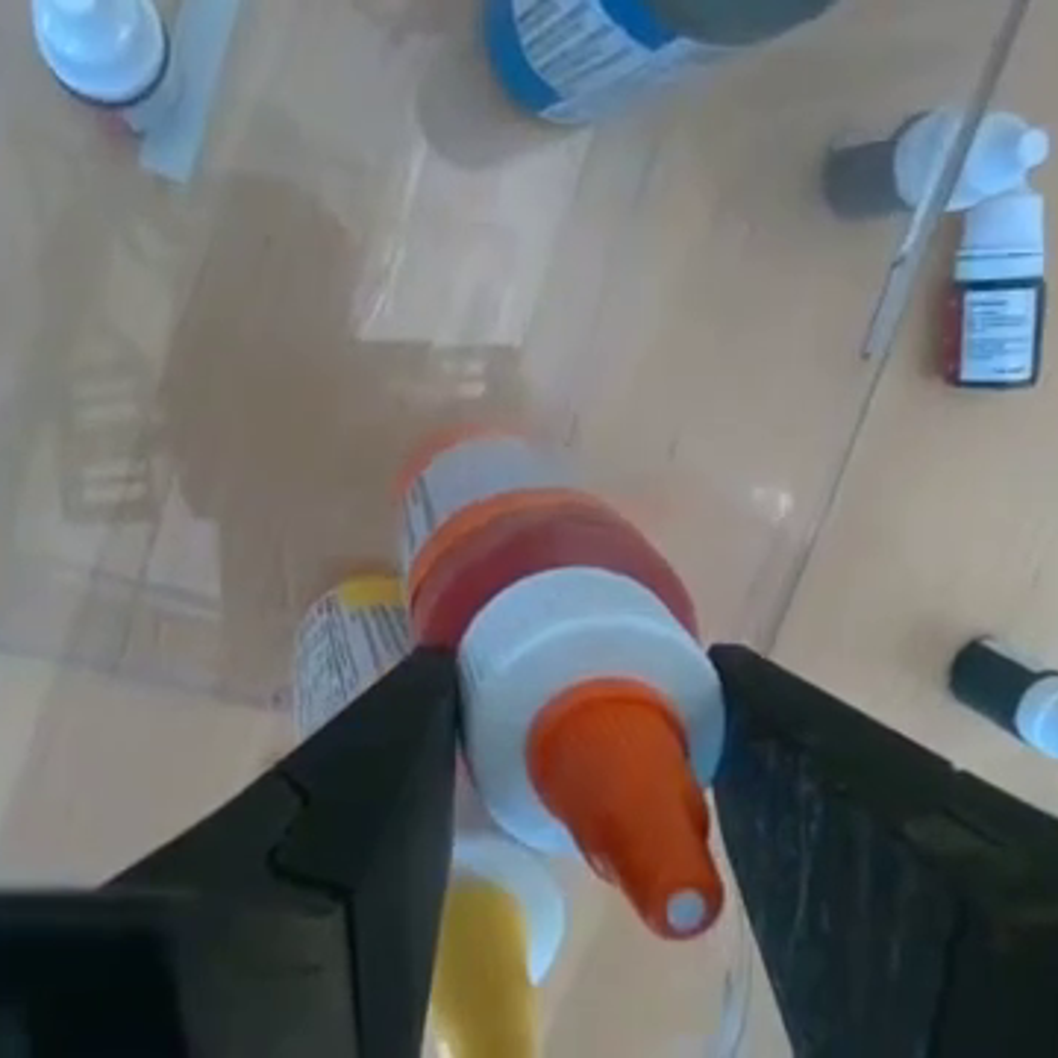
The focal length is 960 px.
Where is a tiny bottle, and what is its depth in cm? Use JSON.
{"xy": [997, 295], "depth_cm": 20.2}
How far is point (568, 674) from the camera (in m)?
0.09
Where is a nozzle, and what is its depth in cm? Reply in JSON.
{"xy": [606, 747], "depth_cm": 8.6}
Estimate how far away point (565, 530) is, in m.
0.11
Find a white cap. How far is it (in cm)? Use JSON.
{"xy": [104, 45], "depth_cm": 13.4}
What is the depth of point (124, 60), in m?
0.14
